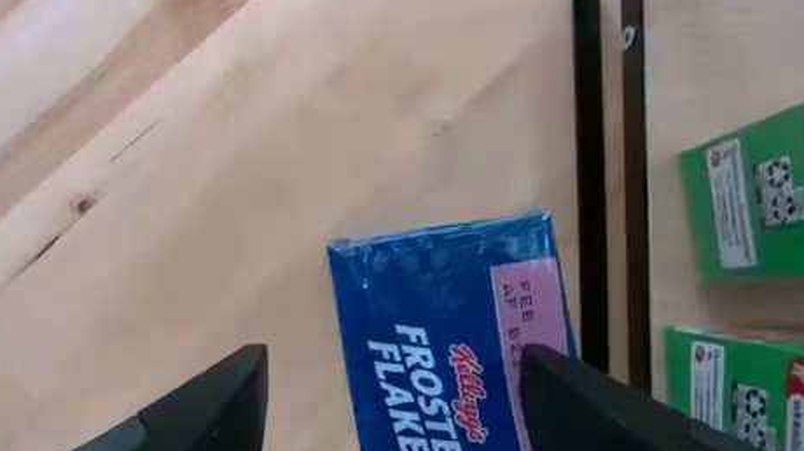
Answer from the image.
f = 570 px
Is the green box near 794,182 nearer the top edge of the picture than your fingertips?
yes
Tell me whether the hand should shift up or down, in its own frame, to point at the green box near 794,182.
up
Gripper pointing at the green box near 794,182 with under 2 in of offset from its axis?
no
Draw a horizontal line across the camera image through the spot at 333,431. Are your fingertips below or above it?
above
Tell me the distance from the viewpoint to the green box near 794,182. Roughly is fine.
roughly 6 in
